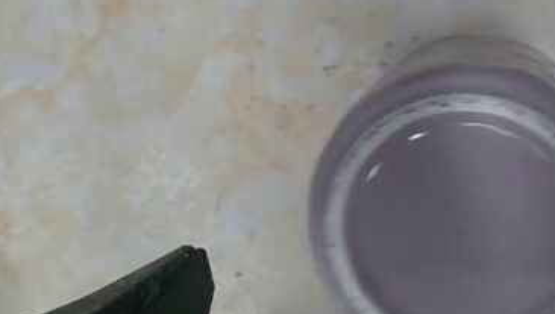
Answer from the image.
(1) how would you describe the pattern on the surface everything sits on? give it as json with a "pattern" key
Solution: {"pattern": "mottled, marble-like"}
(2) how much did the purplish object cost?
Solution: can't tell from the photo
(3) Depth to the spot at <76, 219>, please.
Solution: The estimated depth of the spot at <76, 219> from the camera is 29.6cm.
(4) the spot at <246, 217> or the spot at <525, 170> nearer to camera
Solution: In the depth comparison of the spot at <246, 217> and the spot at <525, 170>, the closer one is the spot at <525, 170>.
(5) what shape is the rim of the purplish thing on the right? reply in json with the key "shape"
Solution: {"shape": "round"}
(6) Could you estimate how far the purple mug near <460, 208> is from the camera?
Solution: From where the picture was taken, the purple mug near <460, 208> is about 15.6cm away.
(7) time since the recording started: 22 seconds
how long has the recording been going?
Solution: it's been going for 22 seconds.
